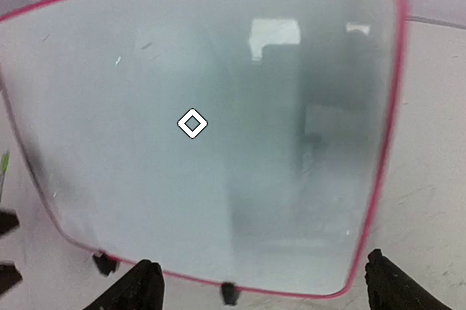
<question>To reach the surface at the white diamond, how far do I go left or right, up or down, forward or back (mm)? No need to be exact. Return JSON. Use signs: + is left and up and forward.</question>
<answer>{"left_mm": 45, "up_mm": 13, "forward_mm": 101}</answer>
